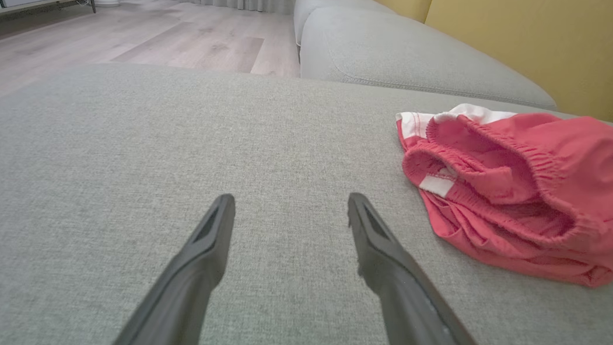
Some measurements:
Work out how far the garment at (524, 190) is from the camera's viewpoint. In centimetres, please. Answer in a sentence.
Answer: The garment at (524, 190) lies at roughly 17.8cm from the camera.
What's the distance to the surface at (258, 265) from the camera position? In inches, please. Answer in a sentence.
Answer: In this image, the depth of the surface at (258, 265) is roughly 6.2in.
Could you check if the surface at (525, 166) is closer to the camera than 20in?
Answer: Yes.
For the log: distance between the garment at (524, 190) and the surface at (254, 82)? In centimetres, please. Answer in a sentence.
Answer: The segment joining the garment at (524, 190) and the surface at (254, 82) has a length of 30.1cm.
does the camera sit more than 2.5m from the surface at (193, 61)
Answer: No.
